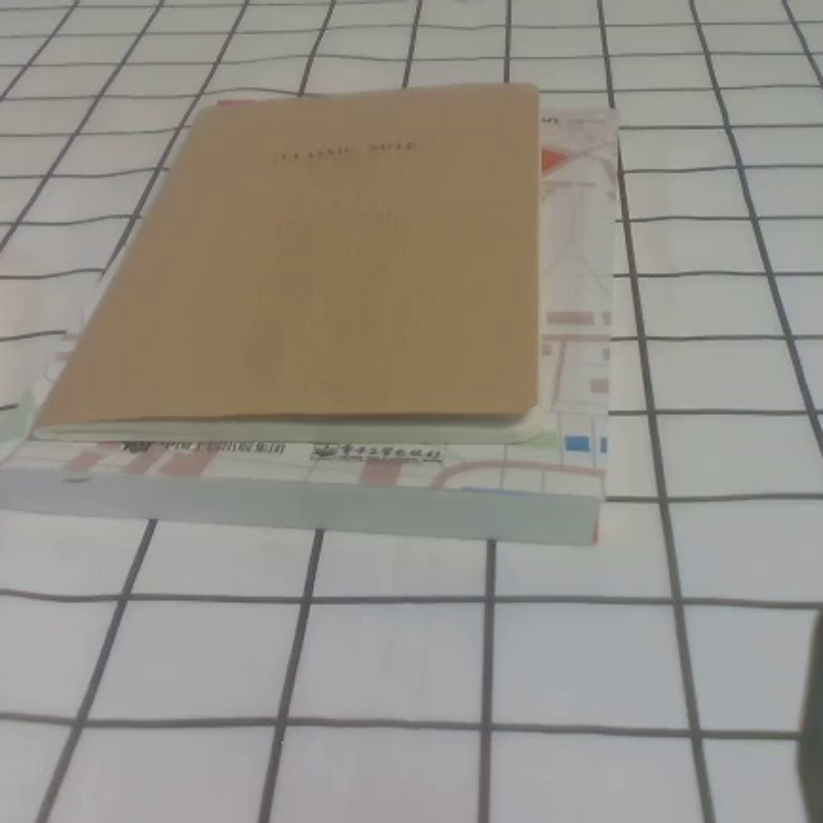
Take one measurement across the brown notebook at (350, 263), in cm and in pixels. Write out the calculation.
Physical size ≈ 14.0 cm
Edges: (122, 263), (536, 263)
Size in pixels = 536 - 122 = 414 px
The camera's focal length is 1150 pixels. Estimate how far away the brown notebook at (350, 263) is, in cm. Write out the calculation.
Depth = focal length * physical size / size in pixels = 1150 * 14.0 / 414 = 38.9 cm
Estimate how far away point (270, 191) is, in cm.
41.7
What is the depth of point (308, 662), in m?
0.285
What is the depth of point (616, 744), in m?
0.263
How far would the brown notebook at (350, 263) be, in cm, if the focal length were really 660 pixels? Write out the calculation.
Depth = focal length * physical size / size in pixels = 660 * 14.0 / 414 = 22.3 cm
